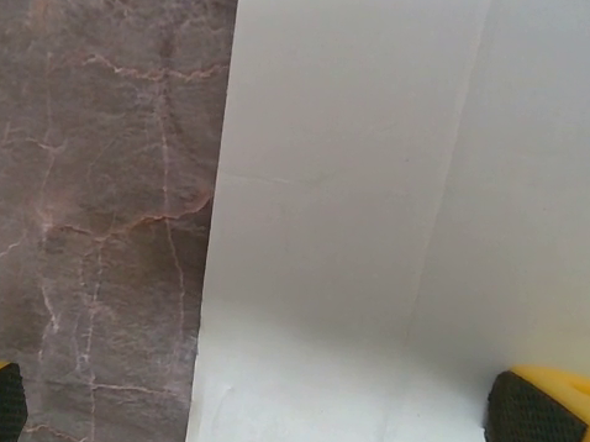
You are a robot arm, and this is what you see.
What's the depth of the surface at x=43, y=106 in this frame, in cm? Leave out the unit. 8.8
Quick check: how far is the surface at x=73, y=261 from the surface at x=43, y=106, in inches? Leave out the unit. 1.2
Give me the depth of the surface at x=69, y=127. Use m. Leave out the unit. 0.089
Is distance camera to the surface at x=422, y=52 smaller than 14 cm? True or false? True.
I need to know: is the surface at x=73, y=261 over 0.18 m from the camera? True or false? False.
